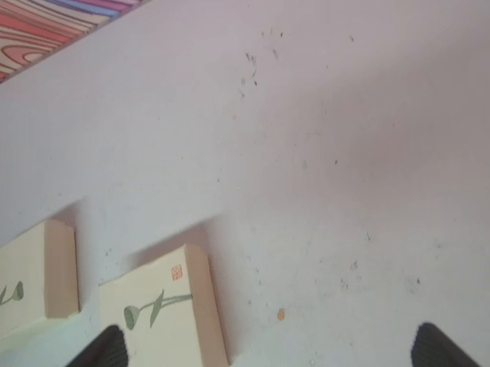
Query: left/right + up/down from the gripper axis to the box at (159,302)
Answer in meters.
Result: The gripper should go 0.085 meters to the left and 0.114 meters down.
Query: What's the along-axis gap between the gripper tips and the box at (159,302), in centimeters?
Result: Roughly 11.2 centimeters ahead of the tips.
